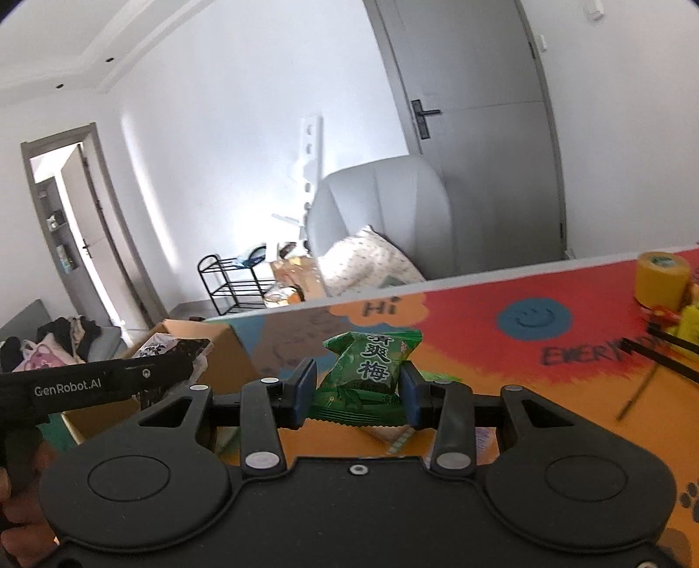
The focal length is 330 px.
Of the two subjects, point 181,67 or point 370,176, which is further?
point 181,67

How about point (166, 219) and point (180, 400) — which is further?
point (166, 219)

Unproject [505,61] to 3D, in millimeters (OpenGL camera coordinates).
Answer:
(805, 1253, -1344)

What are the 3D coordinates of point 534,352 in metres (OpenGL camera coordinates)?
(0.187, -0.068, -0.307)

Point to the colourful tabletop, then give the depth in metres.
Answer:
(481, 328), 0.372 metres

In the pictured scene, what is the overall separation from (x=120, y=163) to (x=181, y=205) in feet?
2.884

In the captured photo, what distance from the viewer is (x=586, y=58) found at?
79.4 cm

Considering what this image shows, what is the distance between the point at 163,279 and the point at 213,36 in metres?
2.150

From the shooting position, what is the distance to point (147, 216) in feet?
7.990

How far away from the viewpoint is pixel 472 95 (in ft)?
4.909

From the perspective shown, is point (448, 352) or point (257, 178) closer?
point (448, 352)

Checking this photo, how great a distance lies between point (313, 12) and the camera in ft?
4.676

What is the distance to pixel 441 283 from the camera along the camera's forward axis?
1.644 ft

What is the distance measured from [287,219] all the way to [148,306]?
1863 mm

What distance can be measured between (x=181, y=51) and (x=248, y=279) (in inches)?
75.55

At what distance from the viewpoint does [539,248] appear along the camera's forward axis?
1.810 m

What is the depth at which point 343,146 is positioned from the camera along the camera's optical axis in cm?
181.7

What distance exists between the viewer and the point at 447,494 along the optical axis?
0.155 ft

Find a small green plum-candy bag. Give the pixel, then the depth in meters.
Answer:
(367, 372), 0.127 meters
